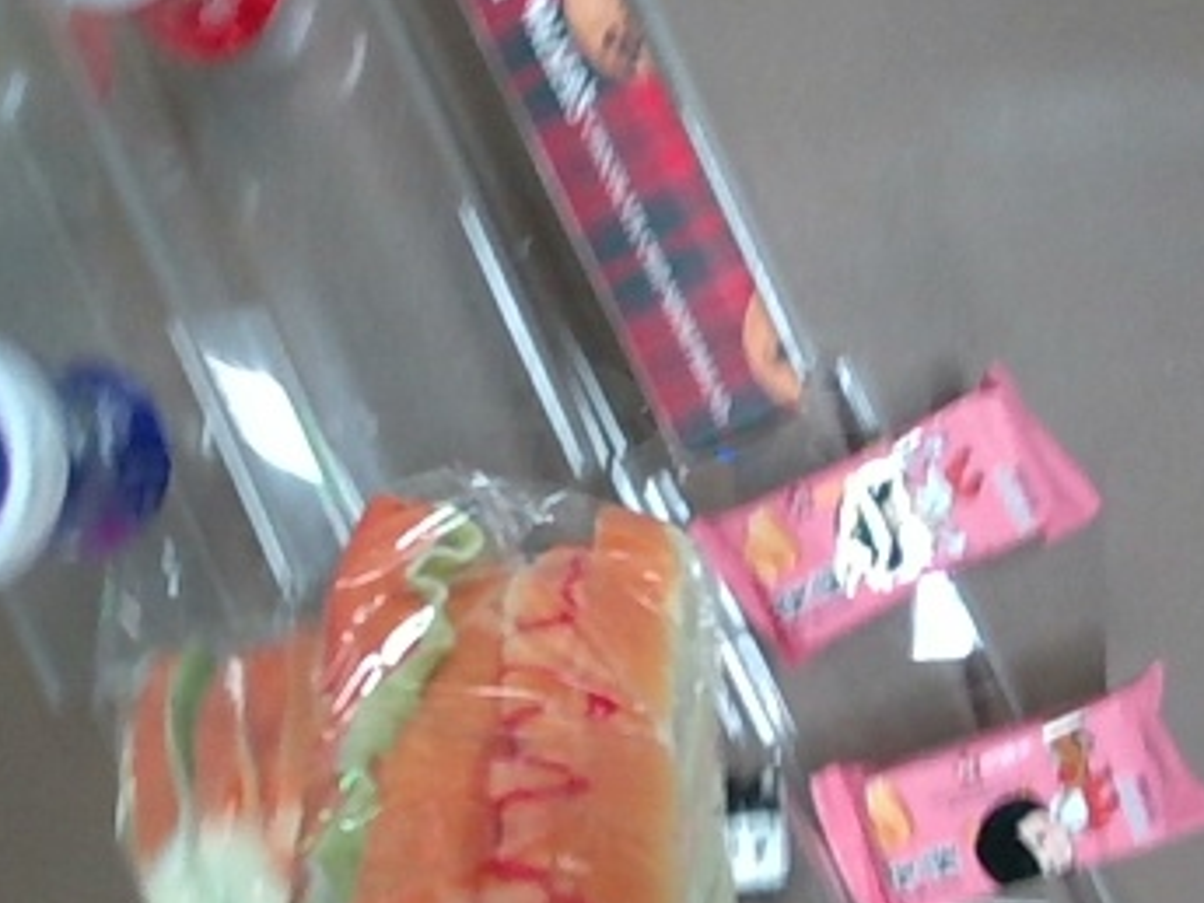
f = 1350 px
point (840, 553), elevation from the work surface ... 66 mm
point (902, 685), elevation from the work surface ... 0 mm
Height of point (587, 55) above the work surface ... 112 mm
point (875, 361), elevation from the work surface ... 0 mm
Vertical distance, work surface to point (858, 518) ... 66 mm
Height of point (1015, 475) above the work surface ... 66 mm
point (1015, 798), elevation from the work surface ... 67 mm
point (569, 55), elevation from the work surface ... 112 mm
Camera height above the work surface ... 501 mm
